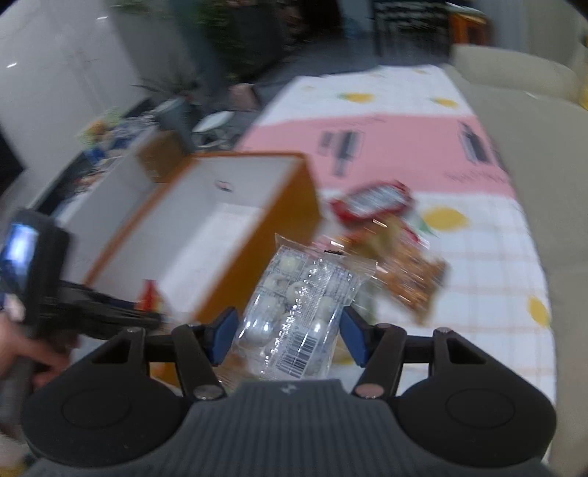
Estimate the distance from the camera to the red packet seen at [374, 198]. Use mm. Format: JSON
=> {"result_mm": 353}
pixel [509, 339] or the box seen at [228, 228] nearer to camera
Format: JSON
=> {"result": "pixel [509, 339]"}
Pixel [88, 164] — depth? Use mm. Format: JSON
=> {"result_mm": 1399}
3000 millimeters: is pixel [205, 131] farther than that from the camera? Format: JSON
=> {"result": false}
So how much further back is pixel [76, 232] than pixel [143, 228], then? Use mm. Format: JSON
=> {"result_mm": 794}
